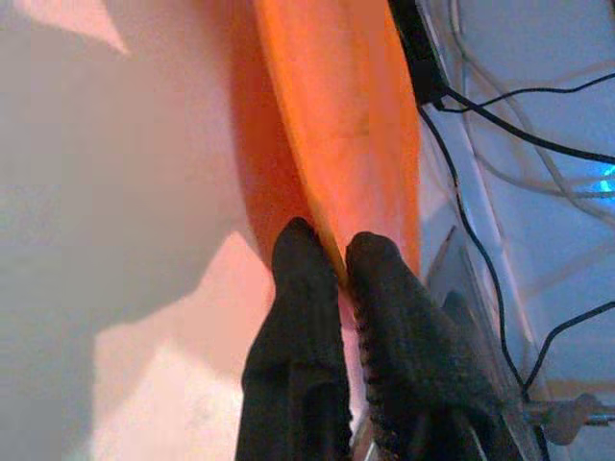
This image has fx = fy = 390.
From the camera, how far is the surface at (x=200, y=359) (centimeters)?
10.8 centimeters
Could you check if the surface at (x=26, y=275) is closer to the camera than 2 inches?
No
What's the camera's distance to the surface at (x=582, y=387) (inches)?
18.7 inches
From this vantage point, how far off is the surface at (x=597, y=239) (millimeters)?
426 millimeters
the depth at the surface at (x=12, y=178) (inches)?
3.1 inches
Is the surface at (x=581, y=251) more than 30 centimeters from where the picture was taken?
Yes
